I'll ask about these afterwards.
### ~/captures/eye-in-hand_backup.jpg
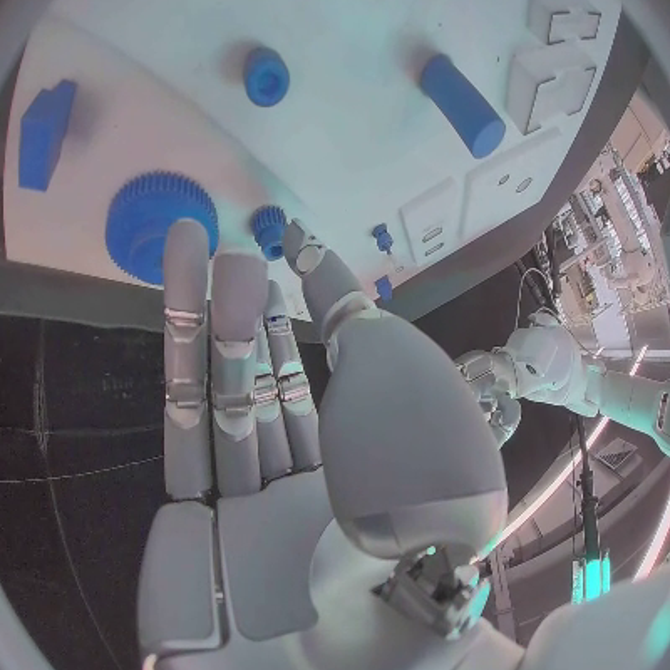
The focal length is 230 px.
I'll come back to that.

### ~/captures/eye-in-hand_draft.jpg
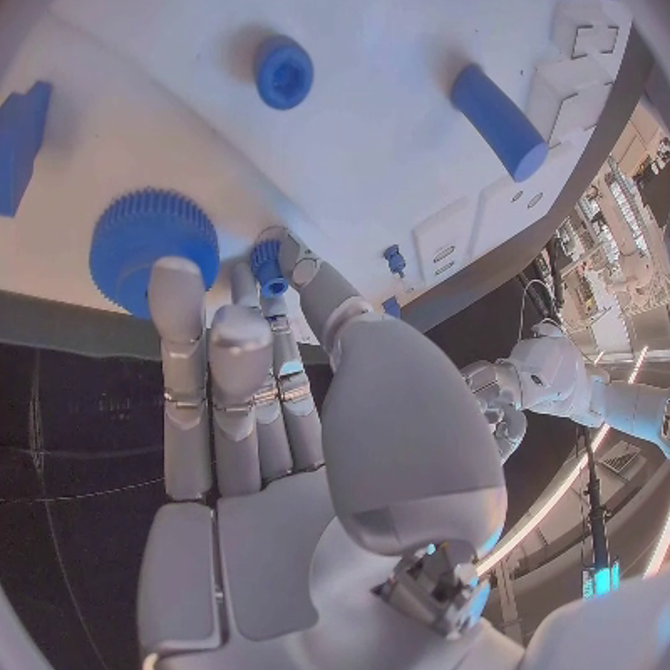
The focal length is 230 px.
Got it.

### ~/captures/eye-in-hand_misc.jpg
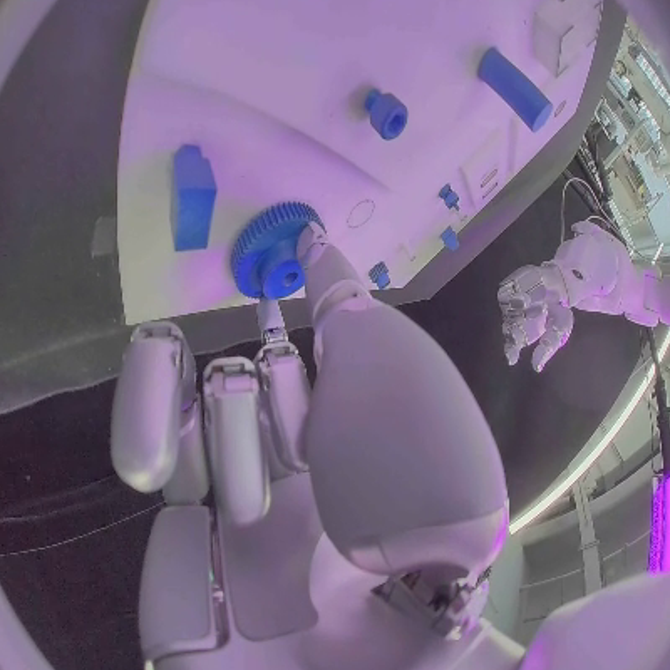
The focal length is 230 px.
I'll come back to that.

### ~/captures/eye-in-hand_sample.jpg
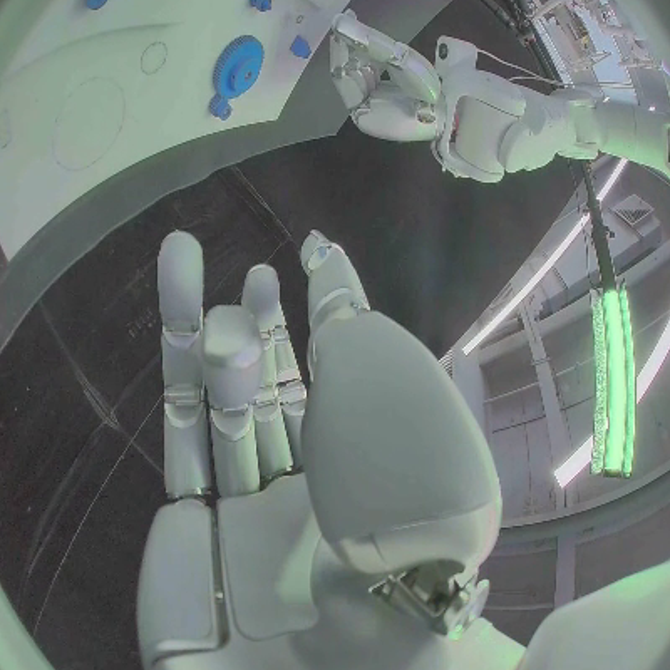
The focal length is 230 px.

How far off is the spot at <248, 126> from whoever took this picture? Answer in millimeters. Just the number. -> 269
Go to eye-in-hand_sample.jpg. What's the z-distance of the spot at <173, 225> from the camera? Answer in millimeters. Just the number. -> 587
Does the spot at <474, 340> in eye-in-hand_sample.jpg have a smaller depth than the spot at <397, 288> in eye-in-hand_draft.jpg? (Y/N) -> N
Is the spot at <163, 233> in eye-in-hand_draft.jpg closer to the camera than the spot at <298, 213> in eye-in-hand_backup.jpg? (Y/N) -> Y
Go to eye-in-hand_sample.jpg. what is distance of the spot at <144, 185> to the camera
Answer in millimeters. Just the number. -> 174
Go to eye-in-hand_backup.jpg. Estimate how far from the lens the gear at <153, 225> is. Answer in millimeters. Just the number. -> 78
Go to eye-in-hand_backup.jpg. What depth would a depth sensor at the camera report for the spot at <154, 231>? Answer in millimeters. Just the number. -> 79
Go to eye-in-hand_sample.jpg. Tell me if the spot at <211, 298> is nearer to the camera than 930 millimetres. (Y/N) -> Y
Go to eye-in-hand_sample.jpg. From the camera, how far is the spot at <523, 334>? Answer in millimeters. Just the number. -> 2246
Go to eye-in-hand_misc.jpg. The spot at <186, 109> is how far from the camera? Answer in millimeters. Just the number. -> 50
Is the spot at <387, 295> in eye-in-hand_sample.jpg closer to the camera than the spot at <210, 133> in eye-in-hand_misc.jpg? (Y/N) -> N
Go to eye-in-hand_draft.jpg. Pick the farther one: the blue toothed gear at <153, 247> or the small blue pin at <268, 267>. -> small blue pin
